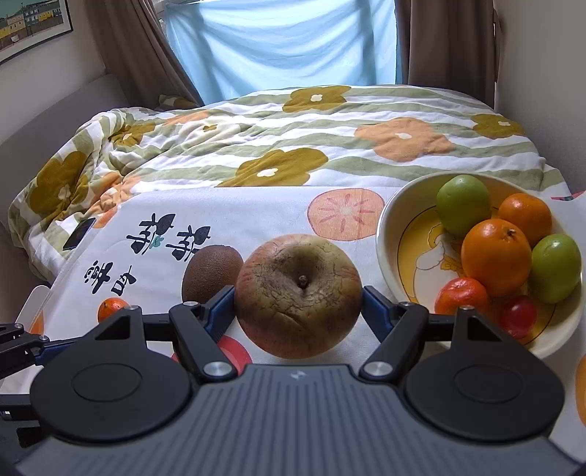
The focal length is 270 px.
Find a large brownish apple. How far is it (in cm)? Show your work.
Pixel: (297, 296)
Endpoints: (245, 332), (349, 258)
Size in the image = sqrt((349 - 245)**2 + (332 - 258)**2) = 128 px
True size ~ 6.0 cm
Depth = focal length * true size / size in the image = 270 * 6.0 / 128 = 12.7 cm
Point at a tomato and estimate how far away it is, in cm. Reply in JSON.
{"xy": [517, 318], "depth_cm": 13.0}
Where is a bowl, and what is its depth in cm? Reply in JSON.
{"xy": [418, 255], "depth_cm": 21.2}
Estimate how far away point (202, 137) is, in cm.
93.2
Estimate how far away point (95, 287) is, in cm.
24.7
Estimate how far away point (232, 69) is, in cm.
136.2
